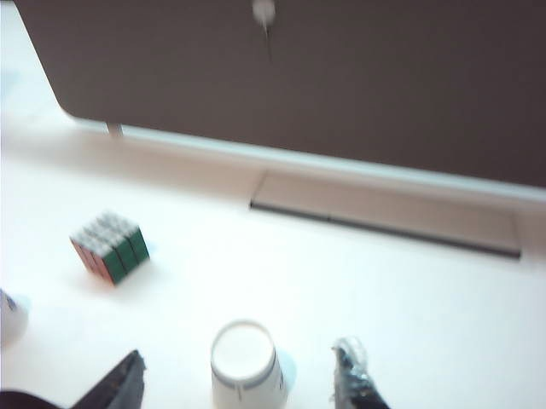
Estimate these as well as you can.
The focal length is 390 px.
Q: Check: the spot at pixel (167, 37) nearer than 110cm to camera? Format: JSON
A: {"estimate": true}
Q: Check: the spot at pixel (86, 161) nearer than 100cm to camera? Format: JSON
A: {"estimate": true}
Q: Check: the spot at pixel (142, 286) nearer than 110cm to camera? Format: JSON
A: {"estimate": true}
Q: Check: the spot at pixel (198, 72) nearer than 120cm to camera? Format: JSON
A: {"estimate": true}
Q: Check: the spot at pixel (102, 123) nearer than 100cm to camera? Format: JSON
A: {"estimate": true}
